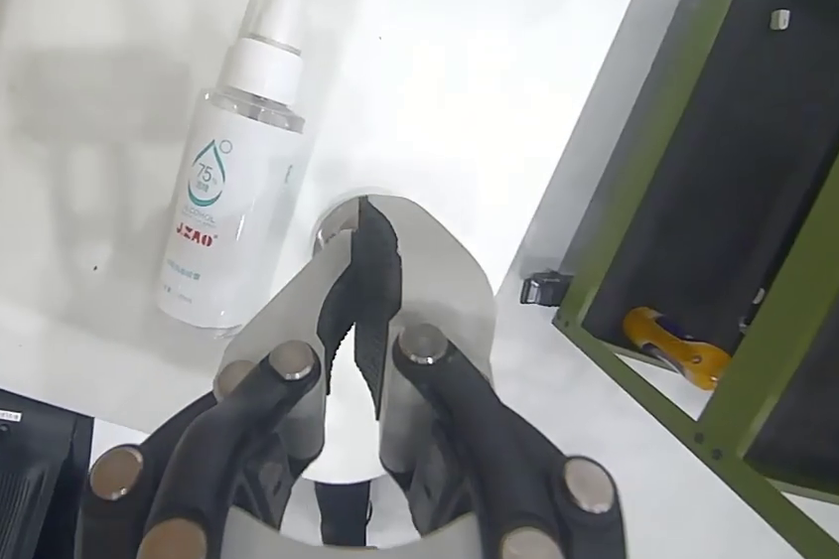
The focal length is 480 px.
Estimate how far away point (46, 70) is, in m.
0.196
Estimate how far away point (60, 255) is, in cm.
21.6
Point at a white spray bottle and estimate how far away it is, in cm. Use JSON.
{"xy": [246, 133], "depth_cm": 16.9}
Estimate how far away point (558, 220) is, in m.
0.866
